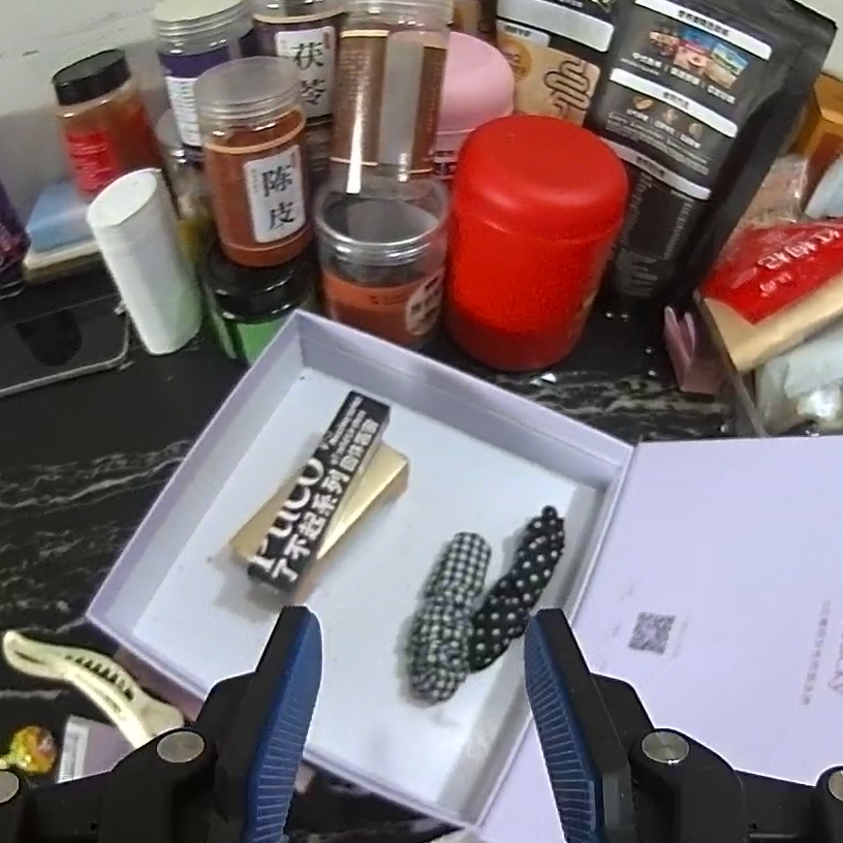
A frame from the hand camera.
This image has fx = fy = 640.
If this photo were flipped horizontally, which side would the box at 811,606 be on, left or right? left
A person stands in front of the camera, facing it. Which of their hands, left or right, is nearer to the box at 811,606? left
